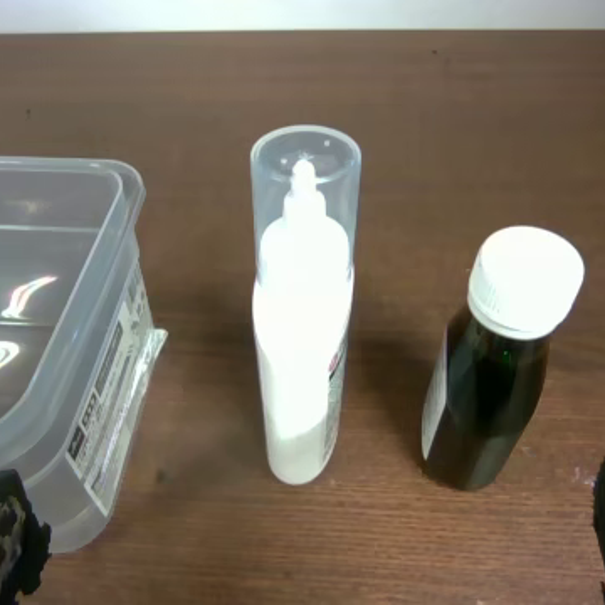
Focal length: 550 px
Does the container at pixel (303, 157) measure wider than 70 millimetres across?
No.
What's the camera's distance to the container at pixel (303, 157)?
From the viewpoint of this photo, the container at pixel (303, 157) is 149 millimetres away.
